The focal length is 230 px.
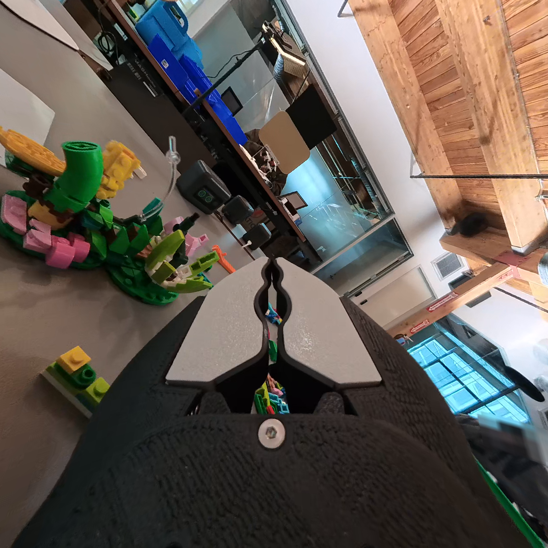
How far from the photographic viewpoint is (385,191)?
3.92 m

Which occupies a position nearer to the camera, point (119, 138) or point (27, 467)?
point (27, 467)

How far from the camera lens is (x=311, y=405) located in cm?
7.2

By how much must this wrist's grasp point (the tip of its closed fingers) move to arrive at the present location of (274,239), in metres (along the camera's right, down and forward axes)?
(0.005, -0.318, 2.020)

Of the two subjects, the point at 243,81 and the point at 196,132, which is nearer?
the point at 196,132

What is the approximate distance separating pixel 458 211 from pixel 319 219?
2.43 meters

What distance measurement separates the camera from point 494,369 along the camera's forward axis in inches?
173.10

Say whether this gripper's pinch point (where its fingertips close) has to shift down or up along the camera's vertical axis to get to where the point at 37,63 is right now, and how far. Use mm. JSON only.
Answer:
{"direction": "up", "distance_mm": 215}

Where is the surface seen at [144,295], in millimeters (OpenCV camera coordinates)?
(-90, 15, 160)

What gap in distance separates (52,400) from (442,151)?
4929mm

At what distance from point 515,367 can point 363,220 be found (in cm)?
357.5

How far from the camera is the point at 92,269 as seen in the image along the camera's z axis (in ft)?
0.47

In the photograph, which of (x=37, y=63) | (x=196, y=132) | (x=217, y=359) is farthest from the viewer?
(x=196, y=132)

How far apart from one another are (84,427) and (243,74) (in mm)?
4291

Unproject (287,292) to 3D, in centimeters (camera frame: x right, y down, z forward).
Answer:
(0.6, 0.8, 9.8)

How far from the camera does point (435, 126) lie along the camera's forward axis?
349.9 centimetres

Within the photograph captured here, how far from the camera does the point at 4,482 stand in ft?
0.23

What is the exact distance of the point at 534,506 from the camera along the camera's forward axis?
39.84 inches

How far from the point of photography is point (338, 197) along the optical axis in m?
3.98

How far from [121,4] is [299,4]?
221.5 cm

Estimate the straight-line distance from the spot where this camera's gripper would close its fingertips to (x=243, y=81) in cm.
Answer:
419.2

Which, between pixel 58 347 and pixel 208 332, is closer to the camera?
pixel 208 332

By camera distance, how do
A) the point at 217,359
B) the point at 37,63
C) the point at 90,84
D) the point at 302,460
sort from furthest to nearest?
the point at 90,84
the point at 37,63
the point at 217,359
the point at 302,460

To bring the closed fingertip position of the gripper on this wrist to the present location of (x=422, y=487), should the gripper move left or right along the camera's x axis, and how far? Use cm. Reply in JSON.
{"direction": "right", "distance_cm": 2.8}

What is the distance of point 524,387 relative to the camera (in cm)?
258.8

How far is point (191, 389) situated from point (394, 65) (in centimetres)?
459.9

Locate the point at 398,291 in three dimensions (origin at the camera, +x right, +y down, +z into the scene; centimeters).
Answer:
(257.5, 35.8, 477.3)
